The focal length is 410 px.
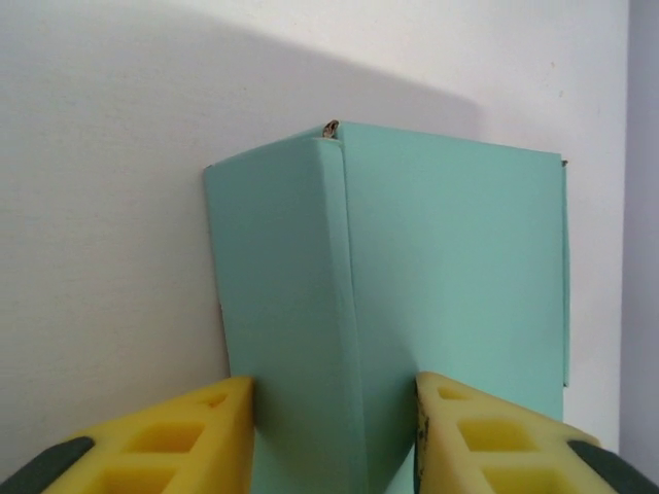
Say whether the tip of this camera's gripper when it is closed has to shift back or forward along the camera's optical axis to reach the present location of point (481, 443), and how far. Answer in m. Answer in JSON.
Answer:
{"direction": "back", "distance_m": 0.021}

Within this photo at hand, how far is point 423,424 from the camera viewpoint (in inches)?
2.96

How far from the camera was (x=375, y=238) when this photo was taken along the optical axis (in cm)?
8.1

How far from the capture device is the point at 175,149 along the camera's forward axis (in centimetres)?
9.3

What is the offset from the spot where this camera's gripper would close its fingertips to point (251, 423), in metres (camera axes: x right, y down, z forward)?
(-0.018, 0.004, -0.006)

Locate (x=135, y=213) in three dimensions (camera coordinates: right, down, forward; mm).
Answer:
(-41, -7, 87)

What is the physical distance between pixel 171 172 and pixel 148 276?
2.4 cm

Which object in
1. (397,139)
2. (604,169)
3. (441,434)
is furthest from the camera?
(604,169)

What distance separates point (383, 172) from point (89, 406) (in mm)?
76

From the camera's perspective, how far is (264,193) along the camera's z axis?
0.264 ft

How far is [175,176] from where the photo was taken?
3.66 inches

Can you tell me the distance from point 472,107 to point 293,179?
160 mm

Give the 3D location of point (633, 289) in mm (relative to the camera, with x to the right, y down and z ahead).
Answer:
(417, 58, 541)

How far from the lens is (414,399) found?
9.0 centimetres

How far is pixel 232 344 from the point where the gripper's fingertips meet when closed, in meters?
0.03

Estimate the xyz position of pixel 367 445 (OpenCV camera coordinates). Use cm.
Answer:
(0.8, 3.8, 7.7)

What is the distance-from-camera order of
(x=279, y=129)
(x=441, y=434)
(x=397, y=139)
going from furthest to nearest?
(x=279, y=129), (x=397, y=139), (x=441, y=434)

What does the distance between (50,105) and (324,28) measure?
84 mm

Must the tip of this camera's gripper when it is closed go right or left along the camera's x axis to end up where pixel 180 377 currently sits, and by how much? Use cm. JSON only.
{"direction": "left", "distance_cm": 3.6}

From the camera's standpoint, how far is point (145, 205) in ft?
0.29

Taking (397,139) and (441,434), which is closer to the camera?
(441,434)

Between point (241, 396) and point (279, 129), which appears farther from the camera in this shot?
point (279, 129)

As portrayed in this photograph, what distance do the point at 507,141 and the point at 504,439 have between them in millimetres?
203

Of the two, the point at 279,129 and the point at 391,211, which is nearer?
the point at 391,211

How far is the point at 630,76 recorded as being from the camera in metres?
0.54

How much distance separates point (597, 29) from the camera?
0.39m

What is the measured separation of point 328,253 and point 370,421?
34 mm
